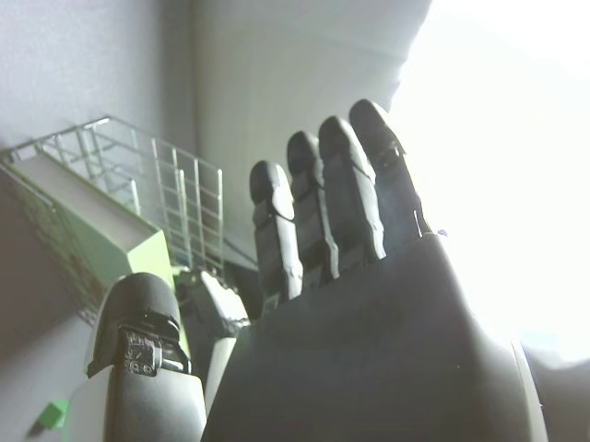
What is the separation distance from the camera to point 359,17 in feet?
1.070

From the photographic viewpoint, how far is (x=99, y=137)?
30.7cm

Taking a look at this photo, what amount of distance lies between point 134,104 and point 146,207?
14.4cm

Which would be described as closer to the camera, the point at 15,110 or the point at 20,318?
the point at 15,110

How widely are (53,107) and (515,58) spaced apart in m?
0.457

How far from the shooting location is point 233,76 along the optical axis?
393mm

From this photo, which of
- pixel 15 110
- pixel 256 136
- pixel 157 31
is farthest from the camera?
pixel 256 136

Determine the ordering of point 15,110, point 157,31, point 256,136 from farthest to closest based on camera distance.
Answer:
point 256,136
point 157,31
point 15,110

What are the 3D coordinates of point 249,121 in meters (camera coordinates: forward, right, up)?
(0.429, -0.090, 0.155)

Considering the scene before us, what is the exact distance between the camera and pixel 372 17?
323mm

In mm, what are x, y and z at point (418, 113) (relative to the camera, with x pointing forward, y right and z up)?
(375, 133, 145)

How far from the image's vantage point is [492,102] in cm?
34.9

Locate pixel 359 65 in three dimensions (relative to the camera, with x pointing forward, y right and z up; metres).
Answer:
(0.355, 0.056, 0.195)

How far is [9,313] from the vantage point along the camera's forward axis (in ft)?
0.991

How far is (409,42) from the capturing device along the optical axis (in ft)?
1.085

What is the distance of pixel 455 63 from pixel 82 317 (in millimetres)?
559

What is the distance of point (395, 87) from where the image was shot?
0.361m

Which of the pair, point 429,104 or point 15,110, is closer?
point 15,110

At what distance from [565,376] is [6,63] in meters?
0.964

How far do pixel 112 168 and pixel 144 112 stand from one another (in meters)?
0.073

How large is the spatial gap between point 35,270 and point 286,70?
1.184 ft

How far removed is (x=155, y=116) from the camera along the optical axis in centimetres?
36.1
